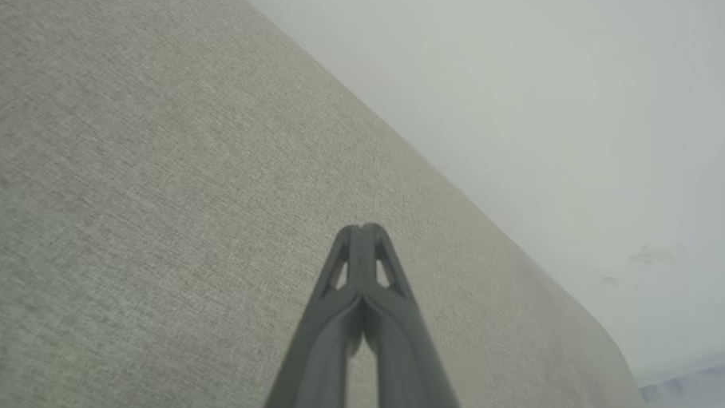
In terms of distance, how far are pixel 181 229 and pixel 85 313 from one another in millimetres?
57

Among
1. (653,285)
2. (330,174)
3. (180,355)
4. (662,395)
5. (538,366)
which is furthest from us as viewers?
(662,395)

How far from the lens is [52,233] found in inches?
6.40

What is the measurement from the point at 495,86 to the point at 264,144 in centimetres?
47.0

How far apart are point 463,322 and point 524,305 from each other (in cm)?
14.1

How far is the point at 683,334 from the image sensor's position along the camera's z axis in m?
0.93

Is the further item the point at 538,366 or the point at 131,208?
the point at 538,366

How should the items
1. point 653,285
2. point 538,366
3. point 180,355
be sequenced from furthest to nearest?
point 653,285 > point 538,366 > point 180,355

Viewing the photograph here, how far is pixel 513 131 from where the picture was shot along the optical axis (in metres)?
0.67

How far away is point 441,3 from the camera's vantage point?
0.57 m

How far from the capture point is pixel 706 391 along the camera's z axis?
1.03m

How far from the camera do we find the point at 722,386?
3.321 ft

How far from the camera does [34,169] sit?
0.561ft

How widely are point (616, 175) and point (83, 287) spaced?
785mm

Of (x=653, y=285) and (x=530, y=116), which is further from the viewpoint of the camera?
(x=653, y=285)

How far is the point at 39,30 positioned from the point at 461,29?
0.52 metres

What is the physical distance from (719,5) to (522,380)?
0.60m

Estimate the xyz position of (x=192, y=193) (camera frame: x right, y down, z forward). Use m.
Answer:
(-0.092, -0.006, 0.217)

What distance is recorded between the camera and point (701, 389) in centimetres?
103.1

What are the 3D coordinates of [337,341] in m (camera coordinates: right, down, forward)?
(-0.005, 0.025, 0.072)

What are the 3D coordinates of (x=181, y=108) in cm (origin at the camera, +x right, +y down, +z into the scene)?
(-11.1, -5.9, 24.7)

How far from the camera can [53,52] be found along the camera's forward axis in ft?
0.69

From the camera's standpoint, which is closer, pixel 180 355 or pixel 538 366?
pixel 180 355
